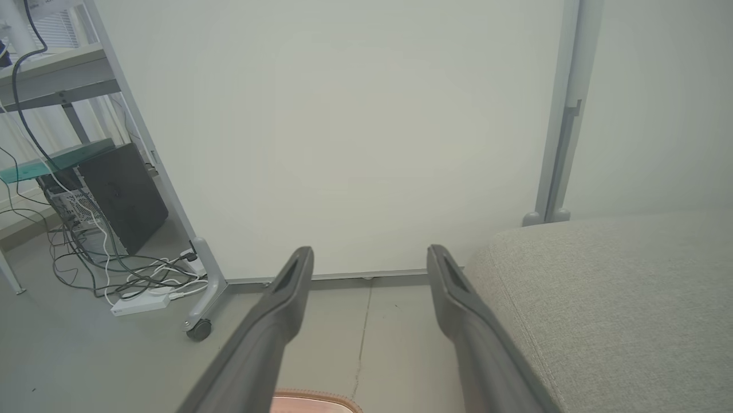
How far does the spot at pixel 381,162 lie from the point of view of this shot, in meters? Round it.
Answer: 0.69 m.
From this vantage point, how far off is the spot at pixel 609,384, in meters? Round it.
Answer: 0.23 m.
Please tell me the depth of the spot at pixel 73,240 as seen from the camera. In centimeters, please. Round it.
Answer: 120 cm.
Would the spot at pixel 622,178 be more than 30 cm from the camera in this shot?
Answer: Yes.
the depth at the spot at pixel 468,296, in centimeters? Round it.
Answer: 8 cm.
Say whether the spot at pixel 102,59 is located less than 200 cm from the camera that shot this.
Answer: Yes.
